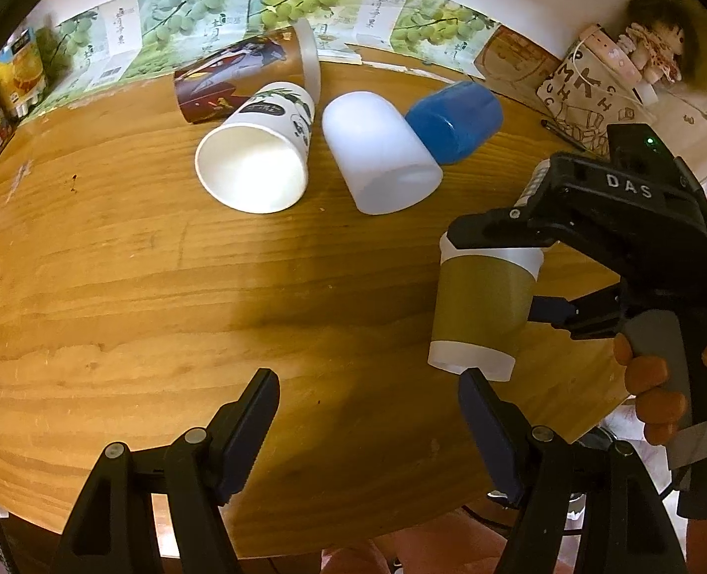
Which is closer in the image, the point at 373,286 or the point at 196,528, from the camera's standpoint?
the point at 196,528

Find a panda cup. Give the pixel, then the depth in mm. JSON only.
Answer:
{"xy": [255, 156], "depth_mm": 165}

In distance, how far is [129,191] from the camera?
0.607 ft

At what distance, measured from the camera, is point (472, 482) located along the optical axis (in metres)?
0.171

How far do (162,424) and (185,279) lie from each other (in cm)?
9.3

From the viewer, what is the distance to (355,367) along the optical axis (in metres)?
0.183

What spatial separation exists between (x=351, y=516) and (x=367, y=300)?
142 millimetres

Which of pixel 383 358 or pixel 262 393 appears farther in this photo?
pixel 383 358

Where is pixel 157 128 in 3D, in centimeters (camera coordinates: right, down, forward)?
(-18.1, -14.5, 21.0)

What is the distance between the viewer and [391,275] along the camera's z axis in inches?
8.32

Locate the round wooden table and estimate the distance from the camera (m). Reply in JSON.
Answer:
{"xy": [165, 285], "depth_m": 0.171}

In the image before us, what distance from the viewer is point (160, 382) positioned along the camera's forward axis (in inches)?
5.92

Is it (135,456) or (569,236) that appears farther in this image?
(569,236)

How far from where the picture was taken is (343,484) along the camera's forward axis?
0.155m

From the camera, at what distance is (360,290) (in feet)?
0.663

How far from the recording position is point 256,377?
0.348 feet

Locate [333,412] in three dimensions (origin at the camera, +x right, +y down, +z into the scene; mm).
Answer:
(-12, 74, 170)

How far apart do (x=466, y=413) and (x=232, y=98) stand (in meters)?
0.259

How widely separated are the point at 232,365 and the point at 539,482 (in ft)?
0.533
